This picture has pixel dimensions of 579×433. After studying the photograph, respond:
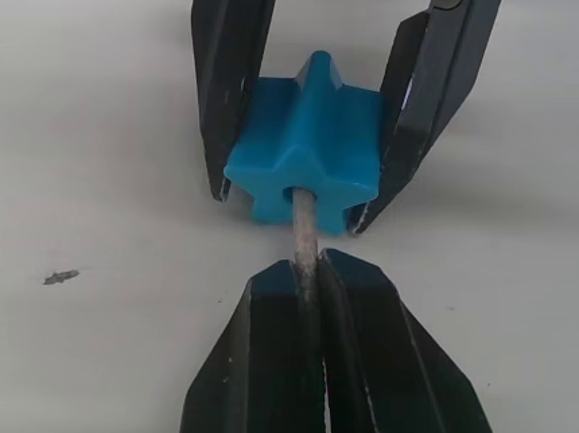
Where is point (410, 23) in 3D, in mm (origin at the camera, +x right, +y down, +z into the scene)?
(24, -39, 108)

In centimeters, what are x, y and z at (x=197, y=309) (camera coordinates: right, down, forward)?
(-2.0, 2.0, 11.2)

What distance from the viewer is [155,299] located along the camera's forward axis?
0.368ft

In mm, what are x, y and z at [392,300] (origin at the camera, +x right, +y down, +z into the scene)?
(14, 12, 75)

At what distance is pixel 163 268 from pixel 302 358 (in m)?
0.058

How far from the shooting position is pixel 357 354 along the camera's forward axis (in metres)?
0.066

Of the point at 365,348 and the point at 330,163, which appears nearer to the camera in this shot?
the point at 365,348

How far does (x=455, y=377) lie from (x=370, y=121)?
0.204 ft

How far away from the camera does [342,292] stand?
0.251 feet

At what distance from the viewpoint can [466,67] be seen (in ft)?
0.346

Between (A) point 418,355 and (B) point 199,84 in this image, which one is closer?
(A) point 418,355

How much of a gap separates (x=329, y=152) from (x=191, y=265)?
0.040 m

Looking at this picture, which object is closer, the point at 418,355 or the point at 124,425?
the point at 418,355

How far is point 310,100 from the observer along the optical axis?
11.1 cm

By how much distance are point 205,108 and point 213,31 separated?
0.015 metres

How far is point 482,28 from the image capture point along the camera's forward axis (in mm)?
104

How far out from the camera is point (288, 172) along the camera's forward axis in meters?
0.105

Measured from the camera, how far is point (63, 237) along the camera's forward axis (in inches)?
4.68

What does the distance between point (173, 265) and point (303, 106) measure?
4.5cm

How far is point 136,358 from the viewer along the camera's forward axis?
10.5cm

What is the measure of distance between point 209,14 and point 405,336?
0.073 metres
